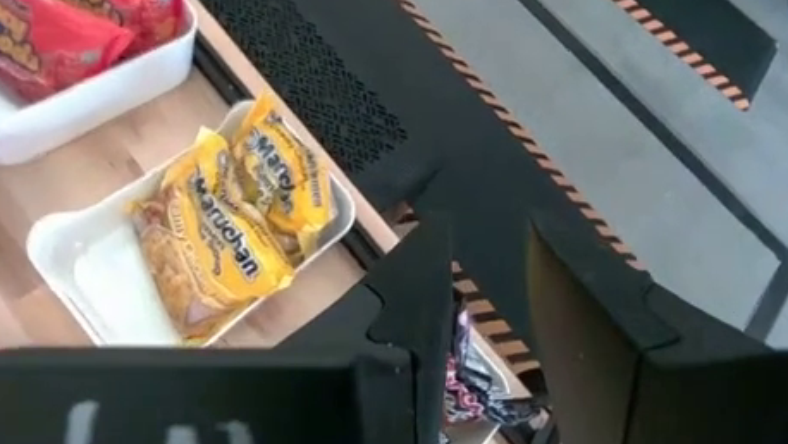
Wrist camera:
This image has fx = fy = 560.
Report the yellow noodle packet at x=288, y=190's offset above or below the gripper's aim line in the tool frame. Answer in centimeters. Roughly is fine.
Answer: 13 centimeters down
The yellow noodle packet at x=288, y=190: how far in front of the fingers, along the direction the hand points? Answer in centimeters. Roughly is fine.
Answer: 29 centimeters
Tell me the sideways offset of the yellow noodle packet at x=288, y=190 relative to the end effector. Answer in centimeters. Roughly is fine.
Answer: 13 centimeters left
